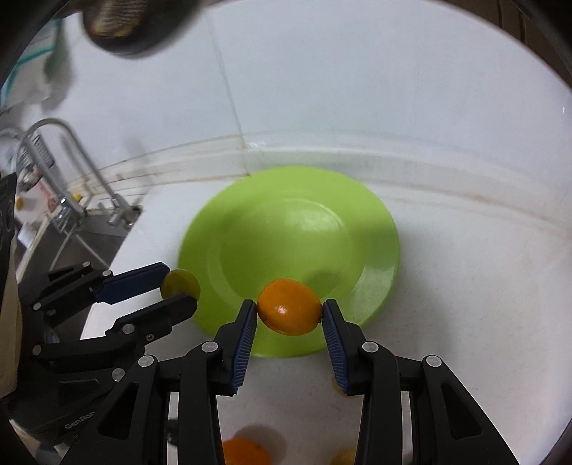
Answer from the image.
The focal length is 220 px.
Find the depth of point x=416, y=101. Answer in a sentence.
The z-distance from the camera to point x=416, y=101 is 17.8 cm.

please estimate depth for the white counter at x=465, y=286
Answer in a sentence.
From the lens, the white counter at x=465, y=286 is about 15.5 cm away.

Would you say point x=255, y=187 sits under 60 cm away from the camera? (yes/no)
yes

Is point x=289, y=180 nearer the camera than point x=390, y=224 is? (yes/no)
no

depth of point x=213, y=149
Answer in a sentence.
Point x=213, y=149 has a depth from the camera of 29.7 cm.

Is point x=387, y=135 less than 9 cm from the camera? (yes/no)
no

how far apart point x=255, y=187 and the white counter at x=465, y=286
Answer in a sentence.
Measured in 3D, the distance from point x=255, y=187 to the white counter at x=465, y=286 is 24.5 cm.

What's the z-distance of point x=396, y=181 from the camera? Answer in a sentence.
Relative to the camera, point x=396, y=181 sits at a depth of 23.7 cm.

